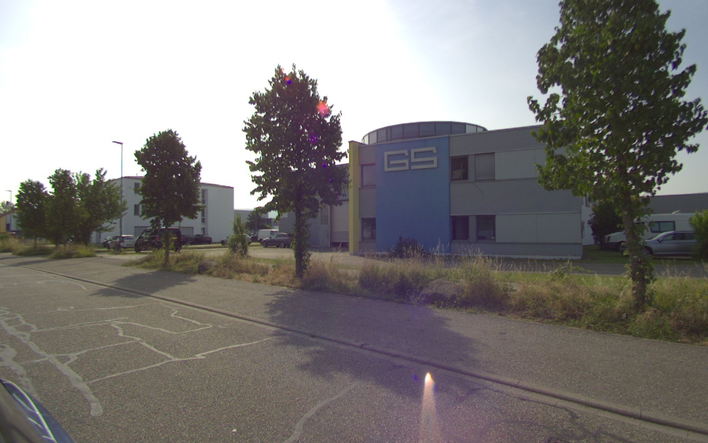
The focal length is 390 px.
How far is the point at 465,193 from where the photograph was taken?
2195 cm

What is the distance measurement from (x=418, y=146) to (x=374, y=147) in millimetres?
2909

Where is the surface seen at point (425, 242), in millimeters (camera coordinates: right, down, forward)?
(4172, 1170, 22706)

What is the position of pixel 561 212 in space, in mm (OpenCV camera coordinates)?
(10531, -436, 19943)

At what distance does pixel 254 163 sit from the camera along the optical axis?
11947 millimetres

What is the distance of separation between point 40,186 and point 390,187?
29.5 meters

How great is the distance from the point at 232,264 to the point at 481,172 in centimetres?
1460

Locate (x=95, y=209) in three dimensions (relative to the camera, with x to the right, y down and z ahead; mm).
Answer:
(-22938, -1017, 34041)

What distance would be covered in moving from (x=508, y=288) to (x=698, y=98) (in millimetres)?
4124

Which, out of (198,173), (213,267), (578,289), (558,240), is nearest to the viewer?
(578,289)

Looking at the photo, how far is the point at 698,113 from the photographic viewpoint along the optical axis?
5.39 metres

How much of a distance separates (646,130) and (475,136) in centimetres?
1689

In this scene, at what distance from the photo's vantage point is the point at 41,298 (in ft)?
30.7

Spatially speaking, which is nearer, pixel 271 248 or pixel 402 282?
pixel 402 282

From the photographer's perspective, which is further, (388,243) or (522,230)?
(388,243)

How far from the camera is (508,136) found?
21.1m

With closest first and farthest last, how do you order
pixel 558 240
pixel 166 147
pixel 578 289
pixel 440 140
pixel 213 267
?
pixel 578 289, pixel 213 267, pixel 166 147, pixel 558 240, pixel 440 140

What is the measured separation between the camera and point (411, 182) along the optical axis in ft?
76.1

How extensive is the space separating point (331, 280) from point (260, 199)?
3079 mm

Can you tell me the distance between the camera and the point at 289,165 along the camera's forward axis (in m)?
10.5

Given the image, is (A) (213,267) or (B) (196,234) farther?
(B) (196,234)

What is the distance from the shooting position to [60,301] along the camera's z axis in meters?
8.98

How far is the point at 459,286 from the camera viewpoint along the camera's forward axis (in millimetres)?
8034
